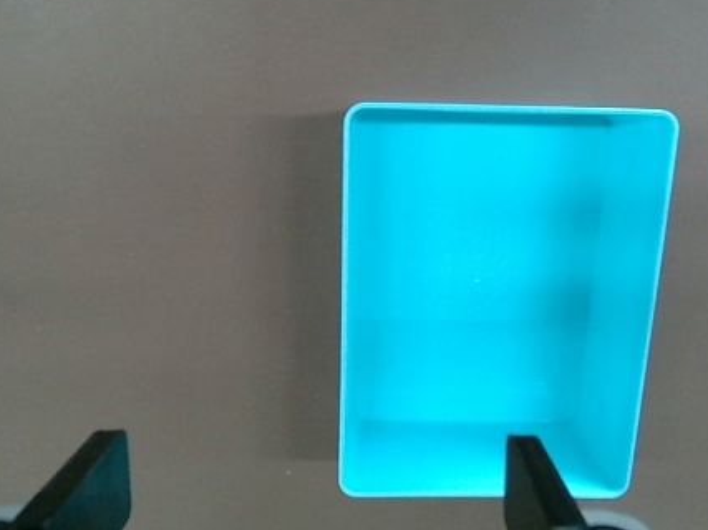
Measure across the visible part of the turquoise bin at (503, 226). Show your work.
Actual size ≈ 26.1 cm
Opposite edges: (341, 299), (653, 303)
Apparent size = √((653 − 341)² + (303 − 299)²) = 312 px
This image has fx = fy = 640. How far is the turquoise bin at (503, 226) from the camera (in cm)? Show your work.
Distance from the camera = focal length × actual size / apparent size = 640 × 26.1 / 312 = 53.5 cm
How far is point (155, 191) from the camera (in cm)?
56.5
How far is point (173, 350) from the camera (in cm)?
59.8
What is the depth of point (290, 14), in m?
0.533
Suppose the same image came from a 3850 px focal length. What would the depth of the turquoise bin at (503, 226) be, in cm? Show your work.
Distance from the camera = focal length × actual size / apparent size = 3850 × 26.1 / 312 = 322.1 cm
